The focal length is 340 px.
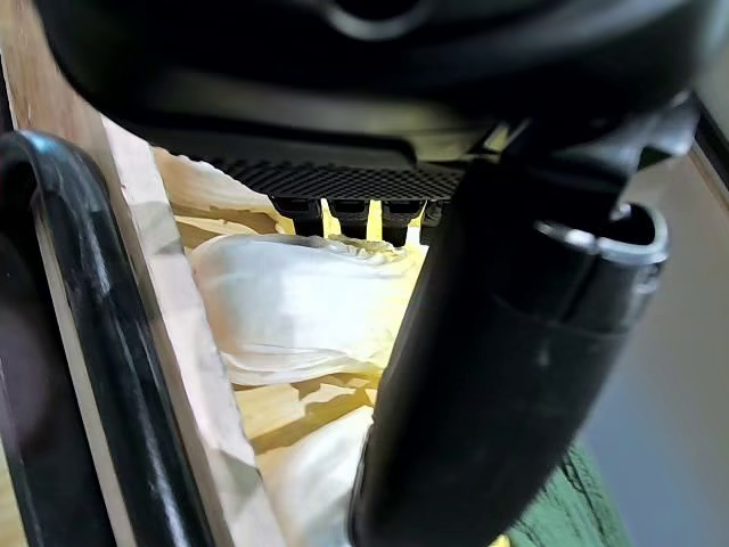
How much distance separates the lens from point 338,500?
0.121 m

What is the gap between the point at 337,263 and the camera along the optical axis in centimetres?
16.4

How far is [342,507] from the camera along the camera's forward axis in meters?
0.119

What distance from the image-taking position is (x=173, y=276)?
0.115 metres

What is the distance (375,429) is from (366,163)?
0.056 metres

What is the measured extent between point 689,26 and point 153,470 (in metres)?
0.142

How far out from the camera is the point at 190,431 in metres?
0.100

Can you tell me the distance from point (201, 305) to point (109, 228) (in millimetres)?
37

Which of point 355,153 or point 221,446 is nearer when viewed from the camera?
point 355,153

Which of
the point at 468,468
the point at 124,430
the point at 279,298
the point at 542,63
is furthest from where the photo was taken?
the point at 279,298

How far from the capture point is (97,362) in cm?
10.2

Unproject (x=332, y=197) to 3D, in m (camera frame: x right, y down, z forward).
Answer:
(-0.014, -0.026, 0.097)

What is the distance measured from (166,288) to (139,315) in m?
0.011

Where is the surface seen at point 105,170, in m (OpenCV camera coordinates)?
(-0.095, -0.040, 0.117)

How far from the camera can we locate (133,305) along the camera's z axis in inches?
4.19

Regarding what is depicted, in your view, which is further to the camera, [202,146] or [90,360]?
[90,360]

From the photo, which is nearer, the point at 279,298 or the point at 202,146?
the point at 202,146

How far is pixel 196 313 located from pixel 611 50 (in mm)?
121

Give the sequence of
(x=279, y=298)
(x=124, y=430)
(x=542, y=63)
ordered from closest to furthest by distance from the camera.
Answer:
(x=542, y=63)
(x=124, y=430)
(x=279, y=298)

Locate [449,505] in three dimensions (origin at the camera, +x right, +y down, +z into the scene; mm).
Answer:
(13, 42, 67)

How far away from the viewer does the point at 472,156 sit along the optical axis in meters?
0.060

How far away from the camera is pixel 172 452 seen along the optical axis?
0.329ft

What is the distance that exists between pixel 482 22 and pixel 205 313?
0.115 metres
